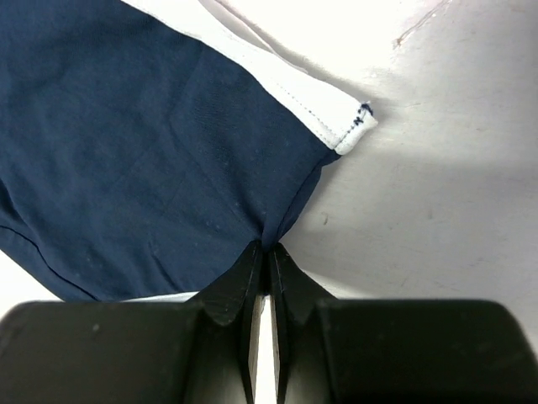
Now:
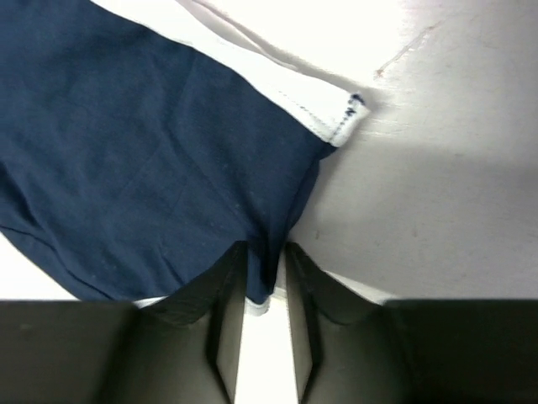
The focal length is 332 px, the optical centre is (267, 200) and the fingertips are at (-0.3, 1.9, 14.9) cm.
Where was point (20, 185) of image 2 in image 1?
[2, 176]
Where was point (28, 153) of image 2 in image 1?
[14, 142]
